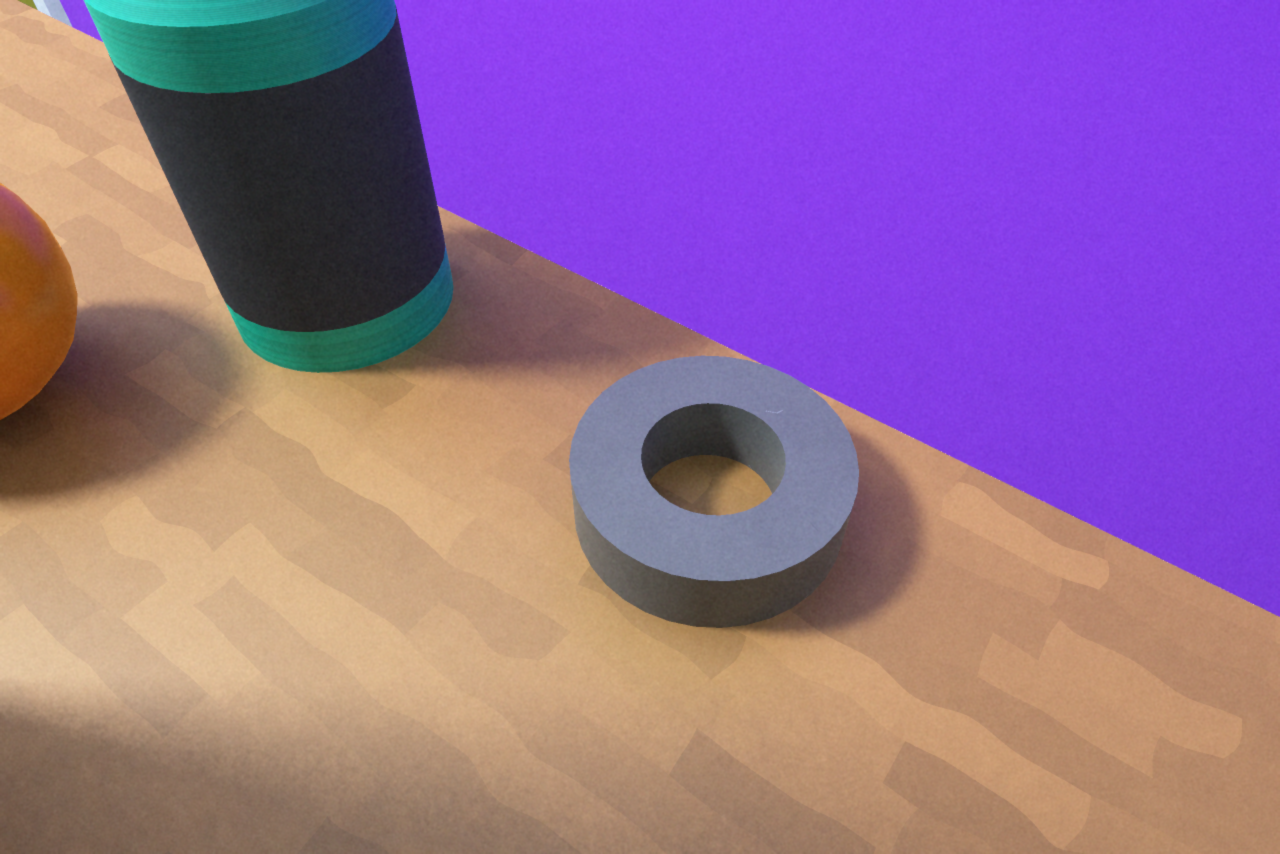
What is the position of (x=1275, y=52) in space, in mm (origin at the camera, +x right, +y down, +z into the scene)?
(253, -149, 351)

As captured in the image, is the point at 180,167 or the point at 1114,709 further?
the point at 180,167

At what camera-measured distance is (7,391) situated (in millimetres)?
208

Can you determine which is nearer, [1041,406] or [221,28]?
[221,28]

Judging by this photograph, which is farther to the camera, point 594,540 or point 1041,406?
point 1041,406

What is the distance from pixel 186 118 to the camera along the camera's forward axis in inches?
7.26

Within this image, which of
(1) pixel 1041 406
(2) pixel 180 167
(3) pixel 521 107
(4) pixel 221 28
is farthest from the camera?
(3) pixel 521 107

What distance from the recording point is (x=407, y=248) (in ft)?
0.744

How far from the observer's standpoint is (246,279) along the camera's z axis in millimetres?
218

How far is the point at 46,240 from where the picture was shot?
0.705 ft

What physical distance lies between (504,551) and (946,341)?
0.408m

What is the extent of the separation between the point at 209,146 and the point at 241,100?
15 millimetres

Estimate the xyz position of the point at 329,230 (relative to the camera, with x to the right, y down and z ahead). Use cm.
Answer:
(-7.3, -4.6, 20.8)

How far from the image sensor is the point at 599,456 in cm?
19.5

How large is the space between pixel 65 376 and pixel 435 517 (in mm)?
117

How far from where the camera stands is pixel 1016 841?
0.526 ft

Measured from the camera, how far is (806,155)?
516 mm

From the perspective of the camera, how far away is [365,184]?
20.6cm

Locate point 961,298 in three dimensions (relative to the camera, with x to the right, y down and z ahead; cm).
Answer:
(18.7, -7.5, 51.2)

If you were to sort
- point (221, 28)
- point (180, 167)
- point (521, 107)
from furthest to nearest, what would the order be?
point (521, 107), point (180, 167), point (221, 28)

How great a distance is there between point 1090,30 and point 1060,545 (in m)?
0.290
